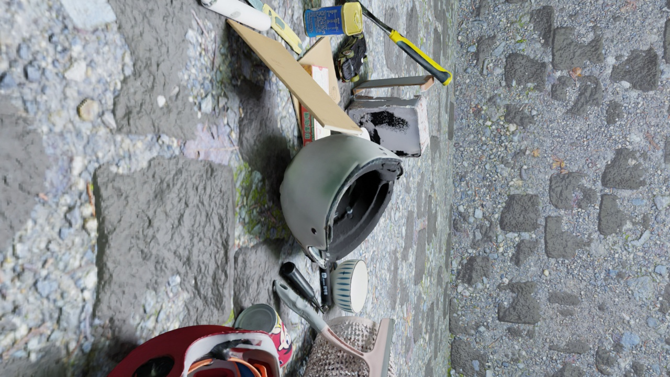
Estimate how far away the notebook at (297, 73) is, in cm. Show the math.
Edge pixels: (227, 20), (361, 133)
Actual size ≈ 25.8 cm
Apparent size = sqrt((361 - 227)^2 + (133 - 20)^2) = 175 px
Focal length ≈ 480 px
Depth = focal length * actual size / apparent size = 480 * 25.8 / 175 = 70.8 cm
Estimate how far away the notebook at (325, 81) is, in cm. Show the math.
Edge pixels: (310, 47), (327, 136)
Actual size ≈ 17.8 cm
Apparent size = sqrt((327 - 310)^2 + (136 - 47)^2) = 91 px
Depth = focal length * actual size / apparent size = 480 * 17.8 / 91 = 93.9 cm
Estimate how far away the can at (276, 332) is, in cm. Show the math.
Edge pixels: (240, 312), (291, 358)
Actual size ≈ 10.3 cm
Apparent size = sqrt((291 - 240)^2 + (358 - 312)^2) = 69 px
Depth = focal length * actual size / apparent size = 480 * 10.3 / 69 = 71.7 cm
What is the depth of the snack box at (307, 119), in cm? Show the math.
Edge pixels: (311, 64), (313, 141)
Actual size ≈ 14.4 cm
Apparent size = sqrt((313 - 311)^2 + (141 - 64)^2) = 77 px
Depth = focal length * actual size / apparent size = 480 * 14.4 / 77 = 89.8 cm
